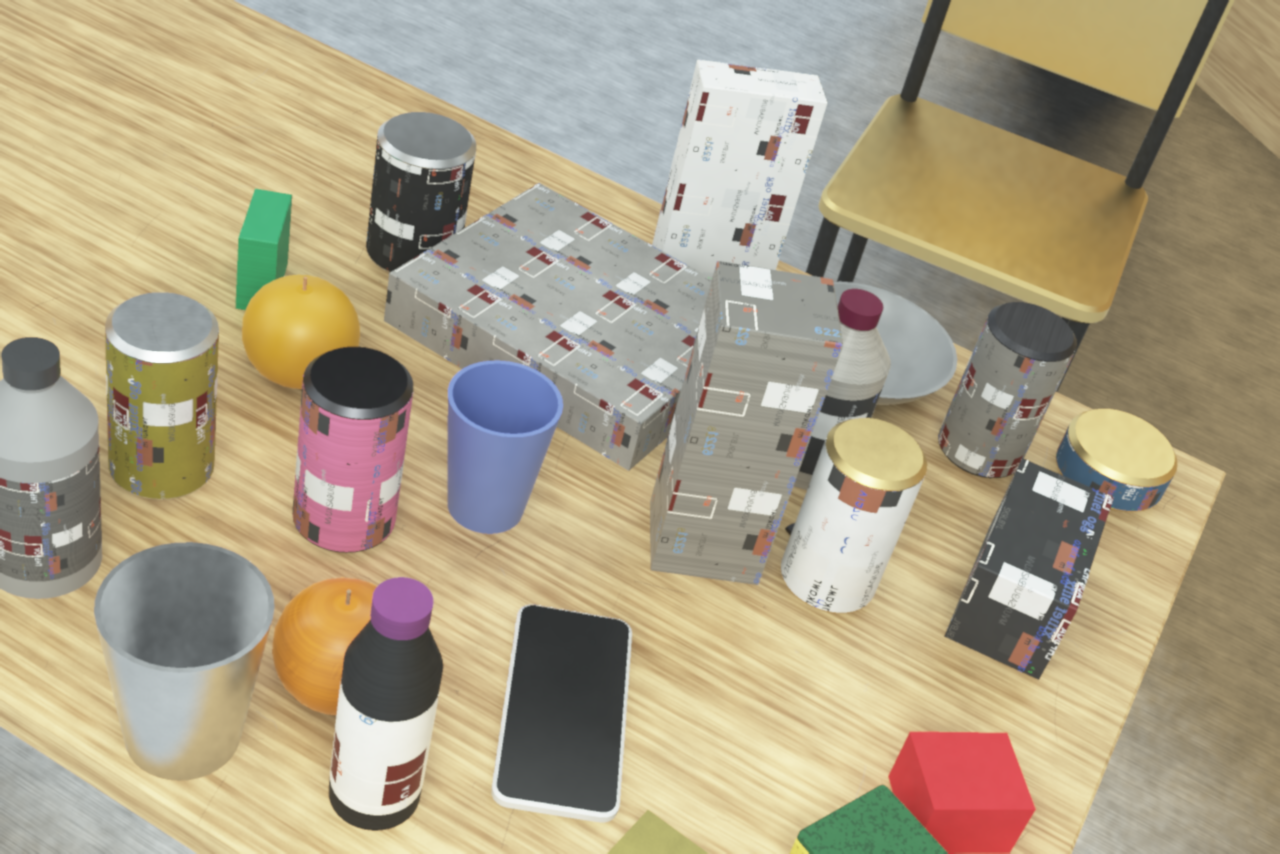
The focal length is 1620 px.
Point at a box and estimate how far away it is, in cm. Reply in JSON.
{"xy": [262, 243], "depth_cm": 114.9}
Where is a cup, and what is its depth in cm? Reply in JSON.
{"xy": [183, 629], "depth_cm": 89.6}
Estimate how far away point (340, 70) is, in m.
1.467
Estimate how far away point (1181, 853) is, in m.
2.155
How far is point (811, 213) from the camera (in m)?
3.171
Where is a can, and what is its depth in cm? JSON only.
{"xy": [1118, 458], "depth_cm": 120.3}
